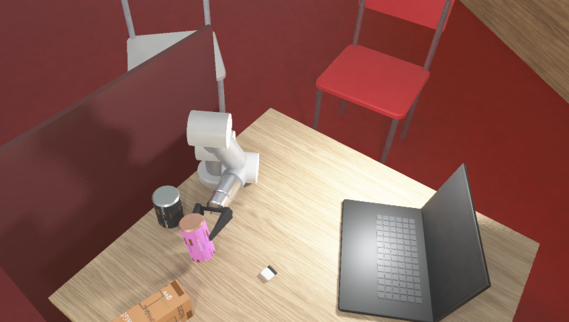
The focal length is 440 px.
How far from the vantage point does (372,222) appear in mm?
1288

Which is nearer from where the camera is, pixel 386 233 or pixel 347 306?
pixel 347 306

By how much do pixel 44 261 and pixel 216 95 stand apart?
858mm

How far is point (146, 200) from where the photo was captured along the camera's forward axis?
1730 mm

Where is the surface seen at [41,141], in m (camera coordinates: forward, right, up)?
(1.203, -0.661, 0.052)

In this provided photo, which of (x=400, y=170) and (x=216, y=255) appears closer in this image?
(x=216, y=255)

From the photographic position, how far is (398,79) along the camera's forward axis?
2087 millimetres

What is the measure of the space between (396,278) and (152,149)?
96.5cm

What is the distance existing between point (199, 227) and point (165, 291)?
167 millimetres

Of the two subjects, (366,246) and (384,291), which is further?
(366,246)

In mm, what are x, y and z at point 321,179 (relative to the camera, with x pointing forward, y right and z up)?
(1407, 116, -59)

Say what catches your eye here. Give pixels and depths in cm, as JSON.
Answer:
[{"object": "laptop", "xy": [412, 255], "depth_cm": 121.6}, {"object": "can", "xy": [168, 206], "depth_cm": 117.7}, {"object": "plug", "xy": [268, 273], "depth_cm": 116.3}]

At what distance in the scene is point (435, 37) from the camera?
2.01m

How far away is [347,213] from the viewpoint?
130.5cm

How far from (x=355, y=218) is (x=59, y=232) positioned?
3.079 feet

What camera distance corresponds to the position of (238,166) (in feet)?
4.23

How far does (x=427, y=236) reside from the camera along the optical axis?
124.1cm

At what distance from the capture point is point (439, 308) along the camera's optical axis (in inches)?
42.63
